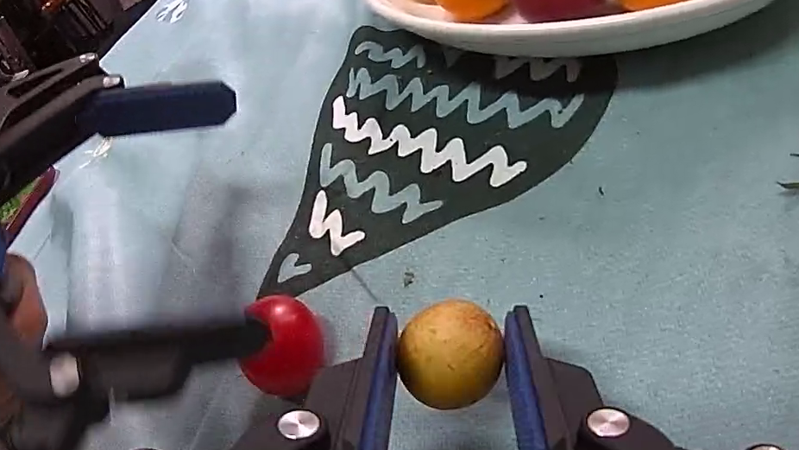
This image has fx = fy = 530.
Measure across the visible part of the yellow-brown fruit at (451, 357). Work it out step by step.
Actual size: about 2.5 cm
Endpoints: (431, 305), (470, 406)
Apparent size = sqrt((470 - 431)^2 + (406 - 305)^2) = 108 px
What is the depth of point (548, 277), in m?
0.154
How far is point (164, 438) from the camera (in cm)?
16.0
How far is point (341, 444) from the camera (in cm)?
7.7
